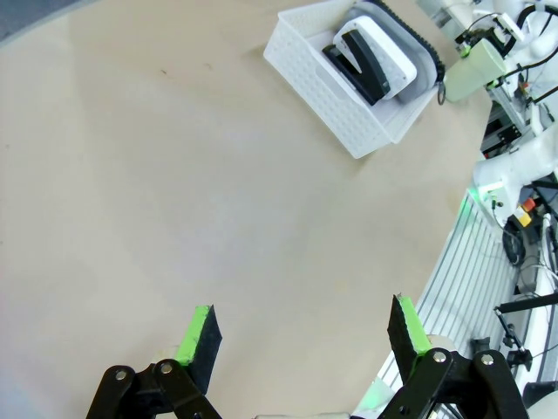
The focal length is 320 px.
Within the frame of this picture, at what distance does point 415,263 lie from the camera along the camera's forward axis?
1.360 feet

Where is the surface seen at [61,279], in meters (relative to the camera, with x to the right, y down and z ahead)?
(-0.188, 0.056, 0.225)

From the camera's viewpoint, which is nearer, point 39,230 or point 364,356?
point 39,230

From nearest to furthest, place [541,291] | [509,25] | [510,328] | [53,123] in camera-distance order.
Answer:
[53,123] → [509,25] → [510,328] → [541,291]

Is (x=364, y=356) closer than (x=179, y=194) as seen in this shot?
No

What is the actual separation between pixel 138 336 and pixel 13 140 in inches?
8.97

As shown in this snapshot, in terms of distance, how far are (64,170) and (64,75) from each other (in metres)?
0.118

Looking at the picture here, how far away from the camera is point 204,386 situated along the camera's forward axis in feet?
0.339

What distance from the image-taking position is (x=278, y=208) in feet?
1.119

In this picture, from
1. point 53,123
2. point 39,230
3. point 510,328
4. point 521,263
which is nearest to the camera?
point 39,230

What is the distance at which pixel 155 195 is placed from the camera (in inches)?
11.24

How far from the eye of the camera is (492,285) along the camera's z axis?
29.41 inches

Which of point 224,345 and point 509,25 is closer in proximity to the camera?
point 224,345

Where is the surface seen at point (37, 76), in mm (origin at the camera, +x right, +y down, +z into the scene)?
(-266, -152, 252)

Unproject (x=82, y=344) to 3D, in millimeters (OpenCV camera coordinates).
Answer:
(-168, 111, 218)

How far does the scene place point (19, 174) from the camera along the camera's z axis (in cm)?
22.6

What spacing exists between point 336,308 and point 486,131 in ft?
6.205

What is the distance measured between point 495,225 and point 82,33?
1.037 metres

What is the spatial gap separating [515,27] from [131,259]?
853mm

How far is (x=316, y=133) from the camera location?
39.7cm

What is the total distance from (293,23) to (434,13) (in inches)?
54.34

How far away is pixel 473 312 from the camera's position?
2.216ft

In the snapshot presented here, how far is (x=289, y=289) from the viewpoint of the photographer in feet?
1.049
